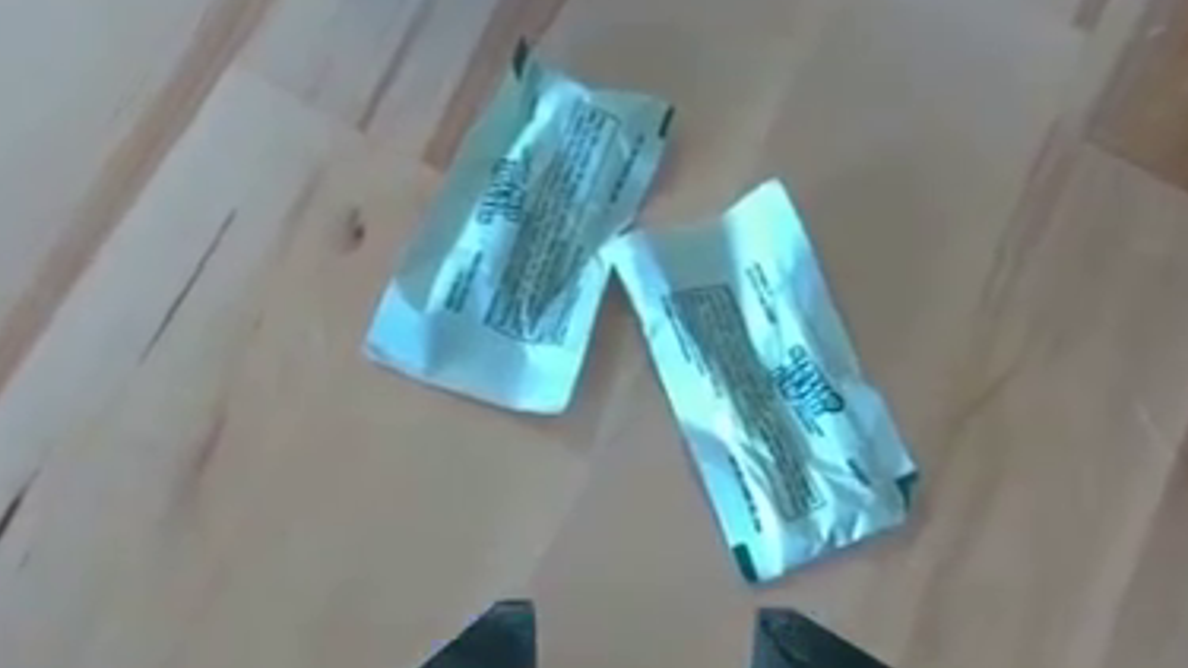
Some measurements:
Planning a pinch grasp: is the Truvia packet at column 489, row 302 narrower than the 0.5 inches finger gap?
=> no
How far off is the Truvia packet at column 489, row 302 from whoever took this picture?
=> 6.8 inches
